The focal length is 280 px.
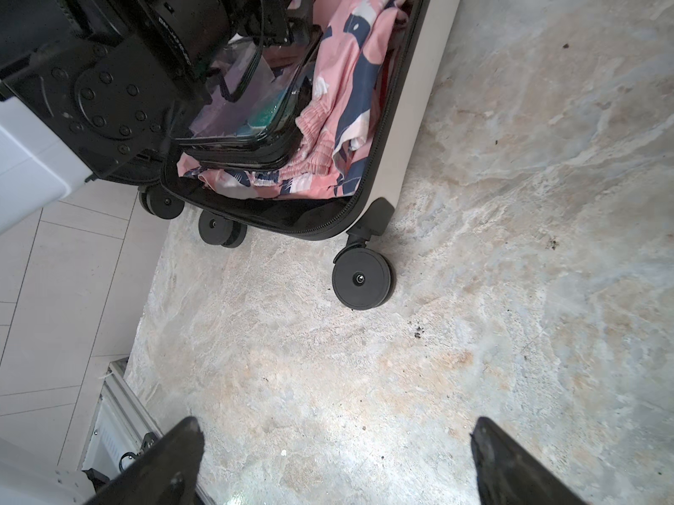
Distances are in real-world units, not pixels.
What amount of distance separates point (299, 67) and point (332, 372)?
0.304 metres

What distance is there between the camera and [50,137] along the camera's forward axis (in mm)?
185

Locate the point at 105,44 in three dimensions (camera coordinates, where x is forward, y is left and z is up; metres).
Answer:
(0.180, 0.144, 0.120)

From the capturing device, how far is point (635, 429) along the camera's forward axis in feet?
0.637

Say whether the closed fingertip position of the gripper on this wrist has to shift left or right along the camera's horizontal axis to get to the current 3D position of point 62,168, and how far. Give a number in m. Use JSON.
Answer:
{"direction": "left", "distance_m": 0.184}

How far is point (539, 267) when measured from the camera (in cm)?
24.1

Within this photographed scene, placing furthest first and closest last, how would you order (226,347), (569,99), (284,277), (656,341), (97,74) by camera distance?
(226,347), (284,277), (569,99), (656,341), (97,74)

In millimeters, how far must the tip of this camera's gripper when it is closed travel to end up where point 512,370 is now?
212

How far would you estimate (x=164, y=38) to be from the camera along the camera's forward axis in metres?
0.196

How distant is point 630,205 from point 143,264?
29.62 inches

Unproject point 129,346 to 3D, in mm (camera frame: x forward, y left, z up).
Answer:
(620, 474, -201)

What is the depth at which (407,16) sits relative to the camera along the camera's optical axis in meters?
0.236

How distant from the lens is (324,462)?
305mm

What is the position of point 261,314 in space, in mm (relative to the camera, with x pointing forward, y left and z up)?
(393, 108, -84)

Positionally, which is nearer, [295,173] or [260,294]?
[295,173]

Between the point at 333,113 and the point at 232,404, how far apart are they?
37.5 cm

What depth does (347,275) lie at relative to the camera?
11.03 inches

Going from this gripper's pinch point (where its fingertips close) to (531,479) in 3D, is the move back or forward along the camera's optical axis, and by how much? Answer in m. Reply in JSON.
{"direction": "back", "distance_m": 0.029}

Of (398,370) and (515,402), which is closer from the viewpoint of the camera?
(515,402)

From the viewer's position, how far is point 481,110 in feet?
0.949

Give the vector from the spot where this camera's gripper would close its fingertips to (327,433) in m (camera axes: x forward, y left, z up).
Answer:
(0.218, 0.007, -0.136)

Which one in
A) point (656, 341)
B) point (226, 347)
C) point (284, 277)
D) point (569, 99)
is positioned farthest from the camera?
point (226, 347)

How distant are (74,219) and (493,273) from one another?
0.674 m

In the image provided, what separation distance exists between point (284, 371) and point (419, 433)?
0.574 ft

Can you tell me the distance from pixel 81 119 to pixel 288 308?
0.855 ft

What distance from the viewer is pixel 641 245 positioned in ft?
0.697

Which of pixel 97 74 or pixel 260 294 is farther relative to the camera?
pixel 260 294
